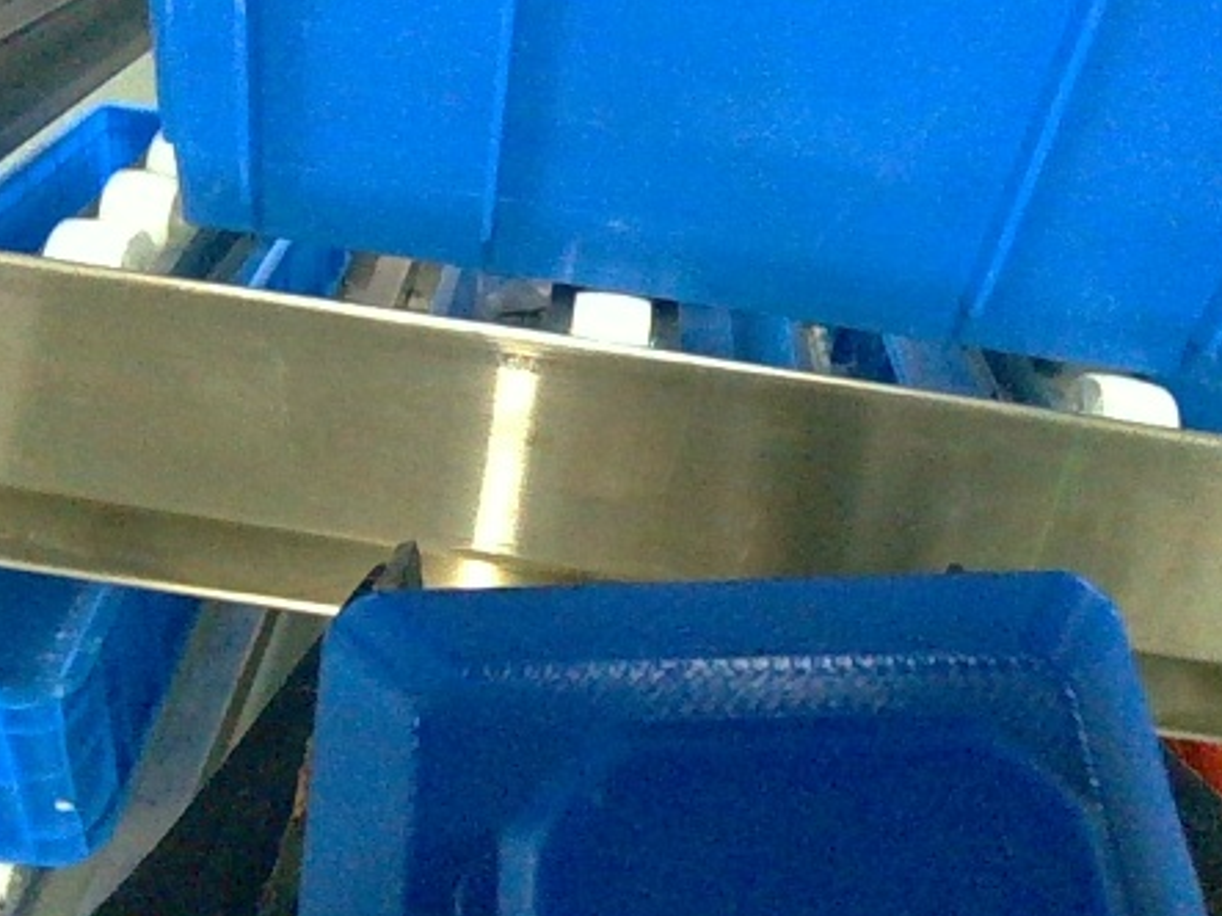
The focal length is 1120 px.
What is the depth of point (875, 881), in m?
0.058
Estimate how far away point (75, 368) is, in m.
0.250
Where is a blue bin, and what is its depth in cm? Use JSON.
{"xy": [988, 9], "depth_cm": 26.3}
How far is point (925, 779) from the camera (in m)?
0.061
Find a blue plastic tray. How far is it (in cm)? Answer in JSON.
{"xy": [873, 787], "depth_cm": 6.1}
